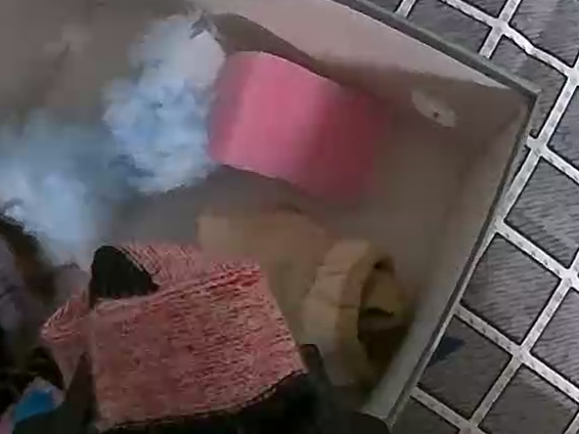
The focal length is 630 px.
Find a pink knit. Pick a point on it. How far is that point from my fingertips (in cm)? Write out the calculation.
Where the fingertips would meet: at (206, 373), depth ~ 12.9 cm
Pink knit: at (186, 349), depth ~ 9.6 cm
Ahead = object depth - fingertip depth = 9.6 - 12.9 = -3.3 cm
Right of the fingertips ~ -0.3 cm
Down from the fingertips ~ -1.3 cm
Total distance = sqrt(ahead**2 + right**2 + down**2) = sqrt((-3.3)**2 + (-0.3)**2 + (-1.3)**2) = 3.6 cm
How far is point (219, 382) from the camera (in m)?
0.091
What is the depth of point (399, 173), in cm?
25.5
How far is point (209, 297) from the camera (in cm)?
10.3
